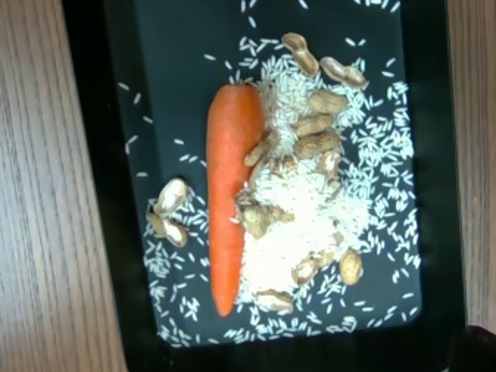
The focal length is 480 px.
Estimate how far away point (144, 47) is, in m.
0.277
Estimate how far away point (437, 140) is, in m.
0.275
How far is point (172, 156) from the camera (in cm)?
28.6
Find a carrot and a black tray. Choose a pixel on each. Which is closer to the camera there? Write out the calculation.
Carrot: pixel (237, 116), depth ≈ 25.5 cm
Black tray: pixel (401, 352), depth ≈ 29.5 cm
Compare the depths: 25.5 < 29.5
Closer to the camera: carrot
